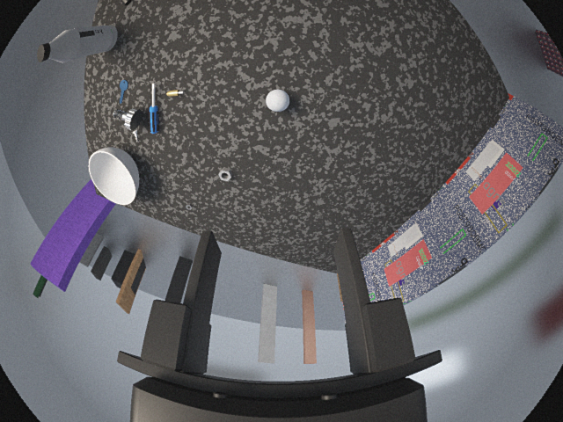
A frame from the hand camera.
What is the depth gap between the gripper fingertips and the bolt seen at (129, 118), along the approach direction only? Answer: around 10.5 in
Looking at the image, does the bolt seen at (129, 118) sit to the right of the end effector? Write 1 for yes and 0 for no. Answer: 0
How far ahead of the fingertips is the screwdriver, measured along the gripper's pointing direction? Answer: around 11.5 in
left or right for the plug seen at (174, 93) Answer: left
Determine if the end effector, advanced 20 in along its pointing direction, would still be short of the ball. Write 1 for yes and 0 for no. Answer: 0
